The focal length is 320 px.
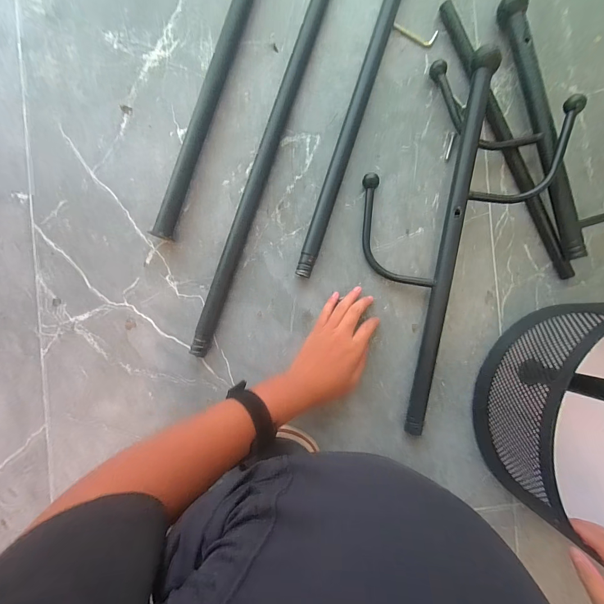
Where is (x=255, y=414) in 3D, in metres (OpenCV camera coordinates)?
(-0.051, 0.126, 0.349)

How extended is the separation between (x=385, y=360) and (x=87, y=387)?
0.433 meters

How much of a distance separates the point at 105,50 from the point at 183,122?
147mm

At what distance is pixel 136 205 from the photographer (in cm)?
47.0

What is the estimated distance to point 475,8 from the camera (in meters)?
0.492

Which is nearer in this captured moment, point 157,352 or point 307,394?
point 307,394

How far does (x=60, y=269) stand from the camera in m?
0.462

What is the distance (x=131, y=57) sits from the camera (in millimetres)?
477

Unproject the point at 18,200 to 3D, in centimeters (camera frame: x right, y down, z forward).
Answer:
(-40.4, -14.3, 46.7)

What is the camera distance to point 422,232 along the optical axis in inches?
18.72

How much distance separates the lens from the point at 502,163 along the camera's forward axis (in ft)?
1.576

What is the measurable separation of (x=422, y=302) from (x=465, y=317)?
0.229 feet

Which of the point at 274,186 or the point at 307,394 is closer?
the point at 307,394

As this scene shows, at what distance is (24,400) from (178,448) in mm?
335

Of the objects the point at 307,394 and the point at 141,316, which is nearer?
the point at 307,394

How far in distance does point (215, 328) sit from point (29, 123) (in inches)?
15.63

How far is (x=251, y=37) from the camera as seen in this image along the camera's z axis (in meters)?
0.484

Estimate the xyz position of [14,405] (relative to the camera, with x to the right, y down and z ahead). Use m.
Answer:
(-0.404, 0.148, 0.450)

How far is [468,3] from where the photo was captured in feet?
1.614

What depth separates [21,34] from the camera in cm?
47.9

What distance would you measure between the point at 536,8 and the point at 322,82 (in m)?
0.344
